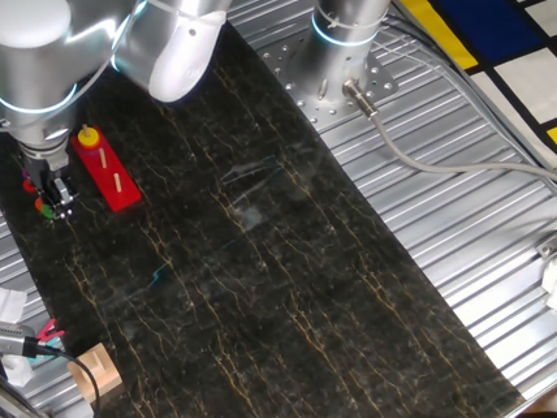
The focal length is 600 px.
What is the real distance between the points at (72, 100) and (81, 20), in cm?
13.7
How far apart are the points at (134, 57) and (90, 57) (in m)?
0.05
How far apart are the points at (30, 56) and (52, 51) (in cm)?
2.4
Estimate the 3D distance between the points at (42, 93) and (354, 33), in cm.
60.9
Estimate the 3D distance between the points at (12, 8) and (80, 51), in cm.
9.9
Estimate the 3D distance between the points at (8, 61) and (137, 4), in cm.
15.7
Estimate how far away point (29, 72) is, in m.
0.65
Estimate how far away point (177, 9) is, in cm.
64.4
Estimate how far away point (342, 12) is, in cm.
101.9
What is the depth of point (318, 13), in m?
1.07
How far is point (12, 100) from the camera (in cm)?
69.4
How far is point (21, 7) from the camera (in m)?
0.59
